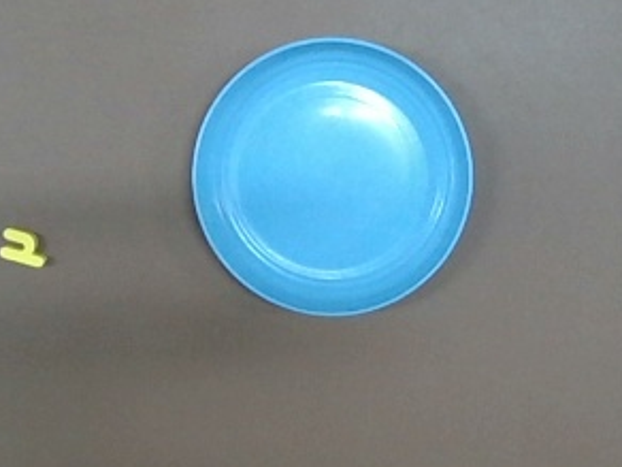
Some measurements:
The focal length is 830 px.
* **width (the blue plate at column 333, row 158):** 0.198 m
